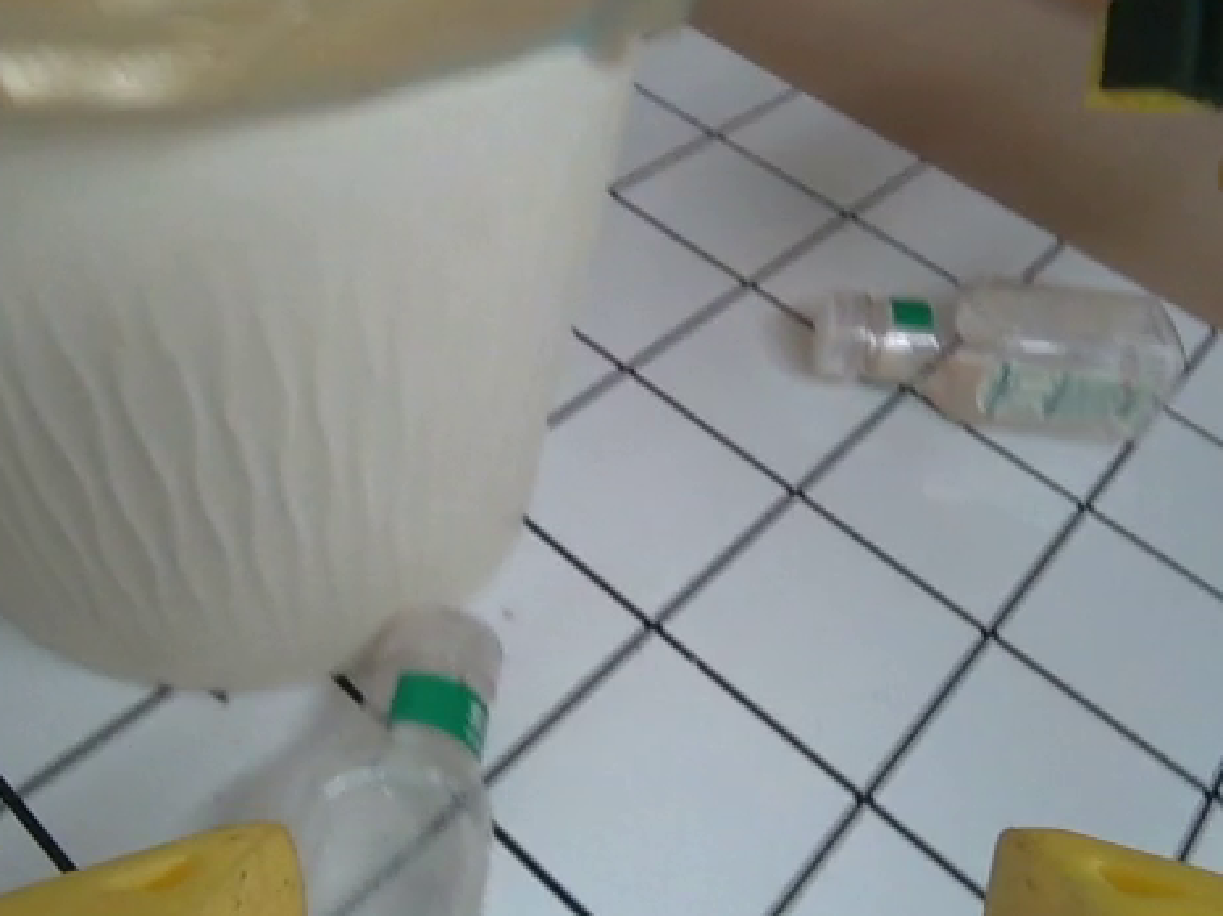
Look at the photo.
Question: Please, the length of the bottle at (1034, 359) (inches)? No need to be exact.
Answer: 6in

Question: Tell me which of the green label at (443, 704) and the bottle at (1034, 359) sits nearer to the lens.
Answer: The green label

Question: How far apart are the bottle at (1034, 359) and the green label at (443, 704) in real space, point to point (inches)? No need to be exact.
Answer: 12in

